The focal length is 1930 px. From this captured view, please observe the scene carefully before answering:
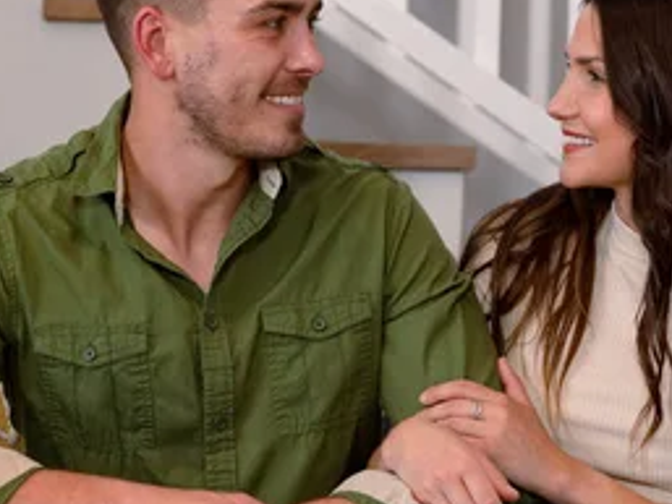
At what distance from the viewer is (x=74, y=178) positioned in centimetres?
184

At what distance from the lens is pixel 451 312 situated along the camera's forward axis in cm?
182

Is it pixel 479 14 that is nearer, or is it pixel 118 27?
pixel 118 27

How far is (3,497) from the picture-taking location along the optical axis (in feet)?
5.23

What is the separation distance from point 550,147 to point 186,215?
3.06ft

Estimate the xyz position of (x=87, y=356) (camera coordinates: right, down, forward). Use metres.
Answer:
(-0.23, 0.10, 1.78)

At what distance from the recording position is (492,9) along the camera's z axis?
104 inches

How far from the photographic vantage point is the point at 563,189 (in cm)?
194

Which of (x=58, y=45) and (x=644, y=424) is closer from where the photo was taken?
(x=644, y=424)

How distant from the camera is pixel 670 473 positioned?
1767mm

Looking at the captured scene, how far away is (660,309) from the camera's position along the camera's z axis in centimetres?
181

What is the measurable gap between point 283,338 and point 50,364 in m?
0.22

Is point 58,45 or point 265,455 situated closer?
point 265,455

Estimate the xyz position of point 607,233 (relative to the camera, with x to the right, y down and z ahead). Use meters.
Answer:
(0.27, -0.02, 1.90)

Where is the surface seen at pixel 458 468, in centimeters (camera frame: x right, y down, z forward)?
(11, 19, 165)

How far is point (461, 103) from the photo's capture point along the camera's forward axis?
2.68 meters

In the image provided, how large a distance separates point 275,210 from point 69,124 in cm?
84

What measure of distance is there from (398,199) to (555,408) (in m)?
0.26

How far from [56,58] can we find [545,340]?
3.38ft

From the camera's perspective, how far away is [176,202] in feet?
6.04

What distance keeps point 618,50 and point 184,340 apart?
49cm
